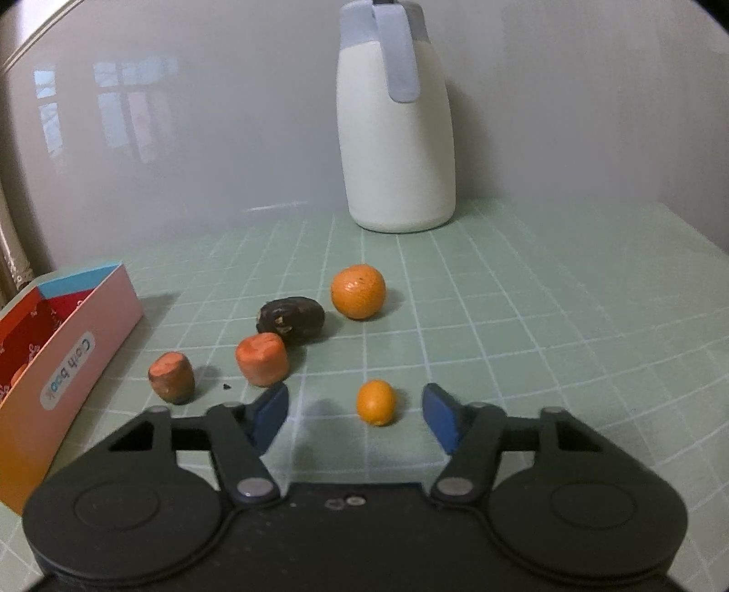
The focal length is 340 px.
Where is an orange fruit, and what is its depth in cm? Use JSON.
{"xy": [358, 286], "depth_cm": 21.9}
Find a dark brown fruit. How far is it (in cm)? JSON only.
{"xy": [295, 317], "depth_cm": 20.3}
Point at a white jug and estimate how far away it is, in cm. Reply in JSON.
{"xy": [393, 112], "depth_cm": 27.8}
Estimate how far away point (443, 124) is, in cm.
30.0
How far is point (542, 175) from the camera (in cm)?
41.4
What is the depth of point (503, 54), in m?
0.325
